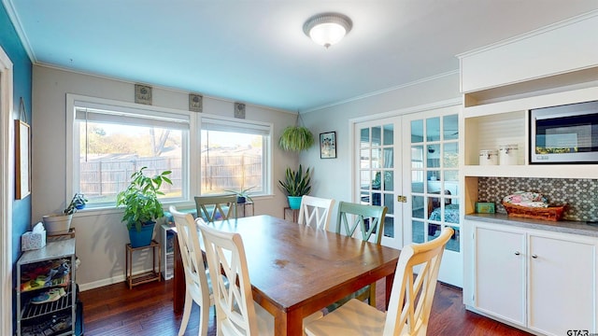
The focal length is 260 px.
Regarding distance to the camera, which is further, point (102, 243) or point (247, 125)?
point (247, 125)

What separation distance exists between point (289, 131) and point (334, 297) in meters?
3.13

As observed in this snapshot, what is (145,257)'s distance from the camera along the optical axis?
3.12m

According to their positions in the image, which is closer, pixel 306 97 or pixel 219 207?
pixel 219 207

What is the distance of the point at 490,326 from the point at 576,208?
1.18 metres

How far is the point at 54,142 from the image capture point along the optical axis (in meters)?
2.61

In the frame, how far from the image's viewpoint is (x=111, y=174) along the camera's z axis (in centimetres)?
301

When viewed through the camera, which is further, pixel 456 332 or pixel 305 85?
pixel 305 85

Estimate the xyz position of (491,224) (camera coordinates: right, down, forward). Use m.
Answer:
(1.62, 0.47, 2.19)

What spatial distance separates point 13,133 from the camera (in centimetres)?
180

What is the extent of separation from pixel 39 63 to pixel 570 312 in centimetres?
486

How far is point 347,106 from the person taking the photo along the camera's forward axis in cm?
384

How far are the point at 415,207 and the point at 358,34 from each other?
2147mm

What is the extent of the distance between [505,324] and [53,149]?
4430 mm

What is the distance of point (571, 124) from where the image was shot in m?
1.92

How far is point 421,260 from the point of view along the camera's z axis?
3.28 feet

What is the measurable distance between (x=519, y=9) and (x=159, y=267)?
3927mm

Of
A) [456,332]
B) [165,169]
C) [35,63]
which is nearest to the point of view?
[456,332]

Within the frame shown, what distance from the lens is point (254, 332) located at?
3.82ft

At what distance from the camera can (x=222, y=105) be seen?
3.77 meters

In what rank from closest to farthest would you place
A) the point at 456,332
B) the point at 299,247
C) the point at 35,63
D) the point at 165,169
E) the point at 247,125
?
the point at 299,247, the point at 456,332, the point at 35,63, the point at 165,169, the point at 247,125

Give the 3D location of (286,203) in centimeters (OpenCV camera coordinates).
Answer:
(-22, 62, 452)

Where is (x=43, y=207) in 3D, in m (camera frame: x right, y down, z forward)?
(-2.50, 0.39, 2.55)
